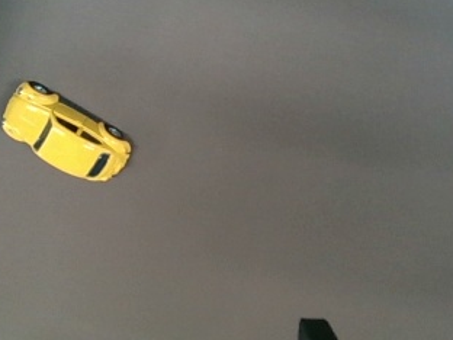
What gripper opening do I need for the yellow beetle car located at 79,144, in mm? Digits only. 50
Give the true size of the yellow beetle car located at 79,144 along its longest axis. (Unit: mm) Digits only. 104
